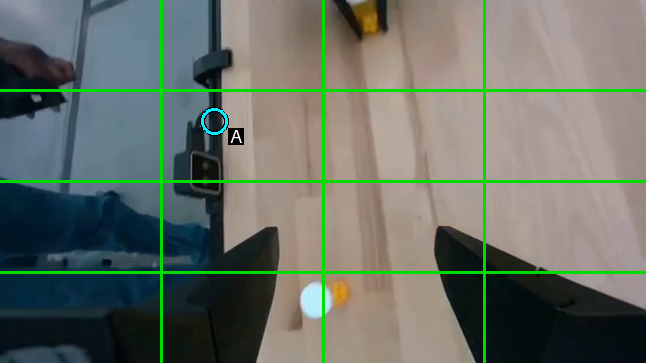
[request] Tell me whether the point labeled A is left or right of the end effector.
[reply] Left
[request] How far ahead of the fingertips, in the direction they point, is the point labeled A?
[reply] 31.4 cm
